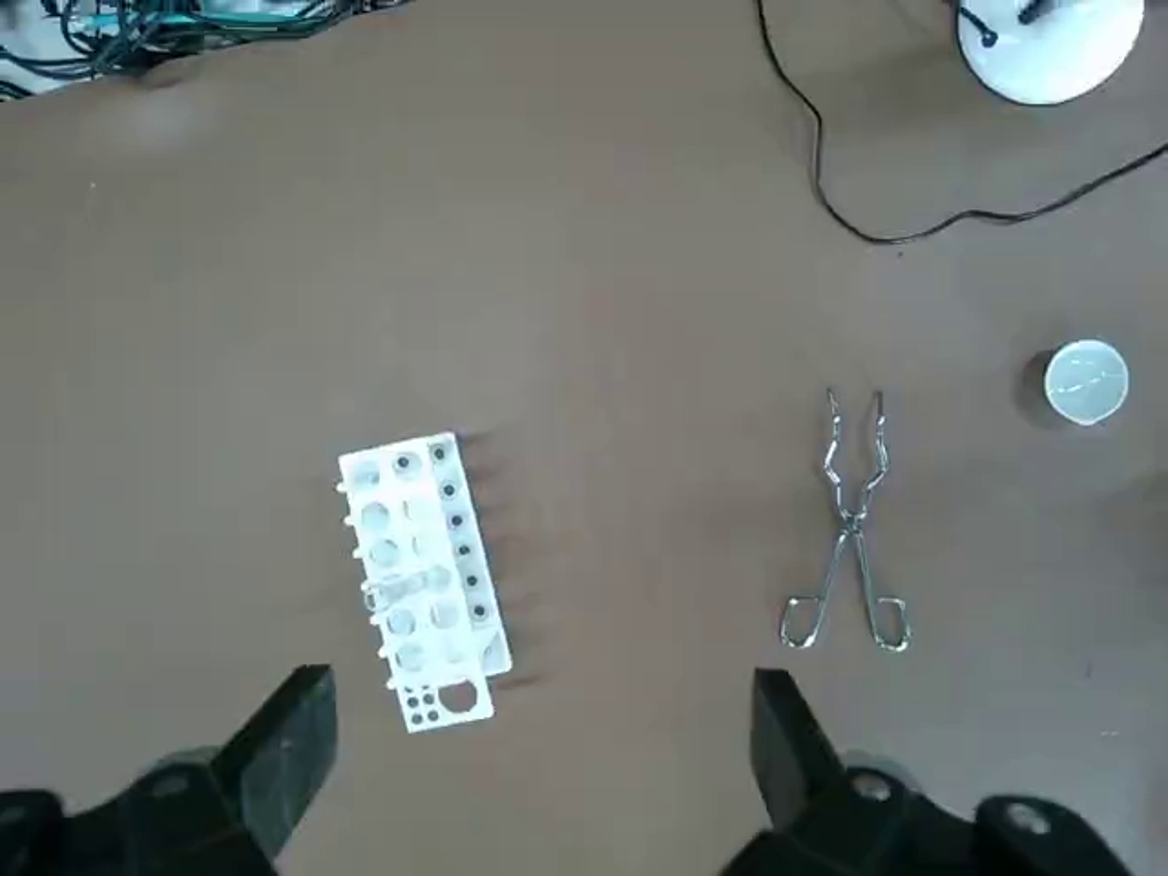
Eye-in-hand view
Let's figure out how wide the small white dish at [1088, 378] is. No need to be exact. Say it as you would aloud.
seven centimetres

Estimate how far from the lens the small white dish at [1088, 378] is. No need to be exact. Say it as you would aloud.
fifty-seven centimetres

